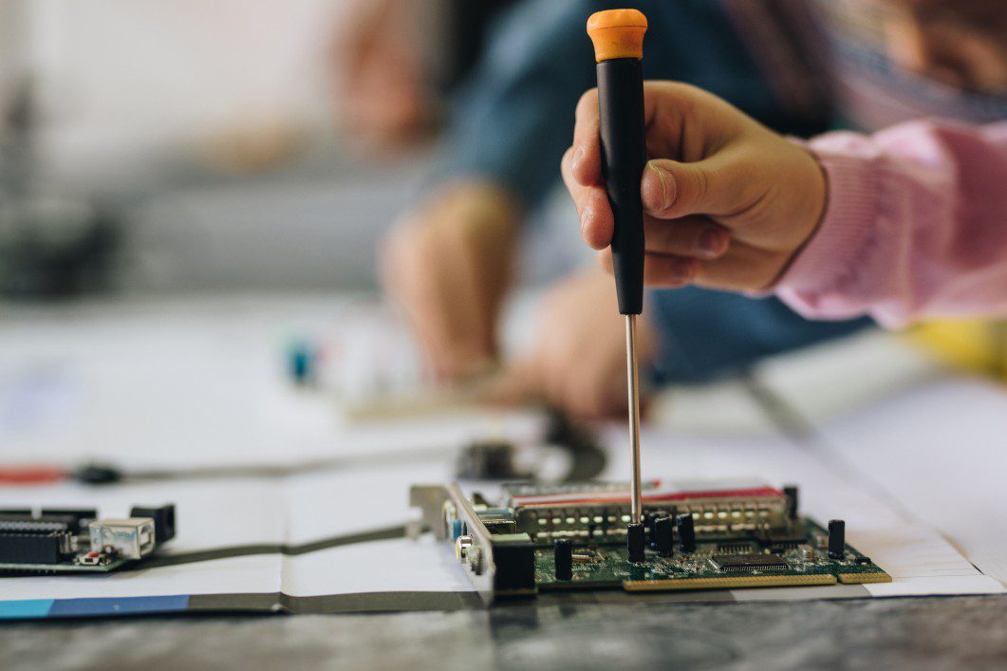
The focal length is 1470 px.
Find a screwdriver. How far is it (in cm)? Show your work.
Position in the image: (624, 191)
Edge pixels: (615, 9), (640, 557)
Size in pixels = √((640 - 615)² + (557 - 9)²) = 549 px
Real size ≈ 17.5 cm
Distance from the camera = focal length × real size / size in pixels = 1470 × 17.5 / 549 = 46.9 cm
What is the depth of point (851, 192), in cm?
54.5
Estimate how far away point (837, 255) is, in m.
0.559
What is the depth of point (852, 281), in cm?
57.2
